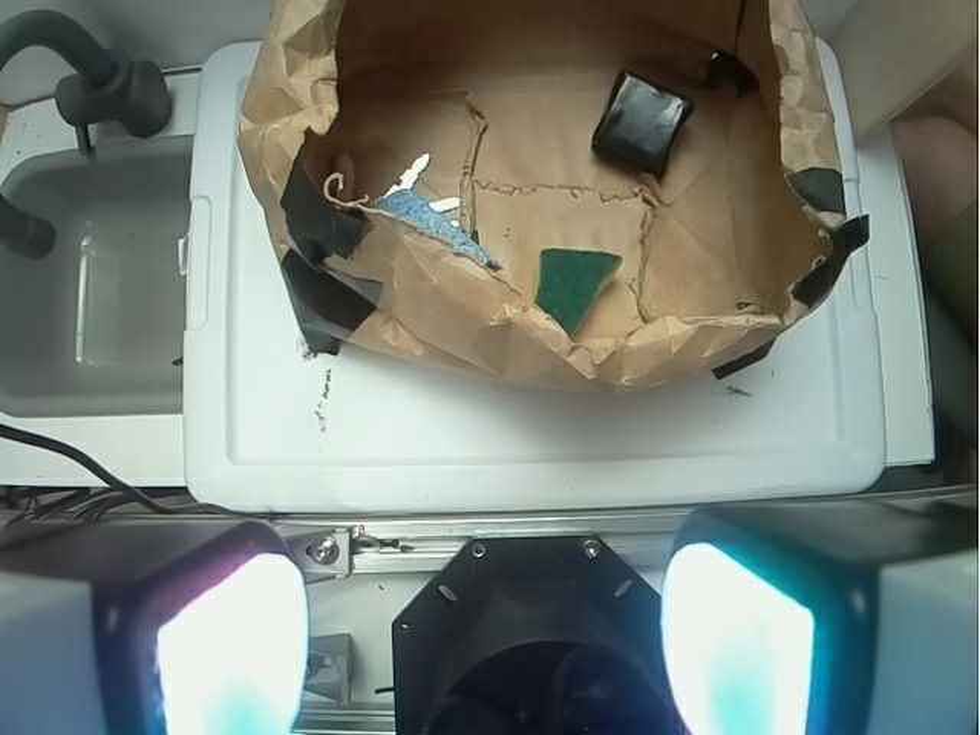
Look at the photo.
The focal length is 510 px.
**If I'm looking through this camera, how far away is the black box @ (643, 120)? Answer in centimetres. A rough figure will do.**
Somewhere near 28 centimetres.

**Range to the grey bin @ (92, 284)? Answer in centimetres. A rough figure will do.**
Roughly 32 centimetres.

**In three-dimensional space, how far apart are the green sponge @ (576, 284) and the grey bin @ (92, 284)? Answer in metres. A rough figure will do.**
Straight line: 0.31 metres.

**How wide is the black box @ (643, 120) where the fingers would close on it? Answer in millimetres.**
42 millimetres or so.

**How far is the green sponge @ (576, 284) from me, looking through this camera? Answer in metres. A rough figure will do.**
The depth is 0.27 metres.

